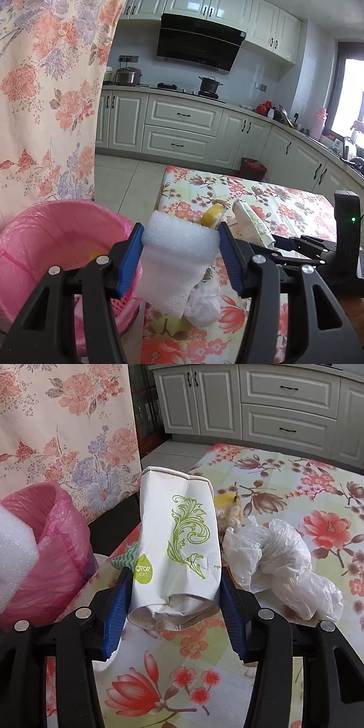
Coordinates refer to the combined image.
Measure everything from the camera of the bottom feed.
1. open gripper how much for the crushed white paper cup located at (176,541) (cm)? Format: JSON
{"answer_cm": 4}
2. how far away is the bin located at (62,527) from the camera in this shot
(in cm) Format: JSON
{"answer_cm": 22}
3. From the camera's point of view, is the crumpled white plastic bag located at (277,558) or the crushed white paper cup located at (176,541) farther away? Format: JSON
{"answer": "crumpled white plastic bag"}
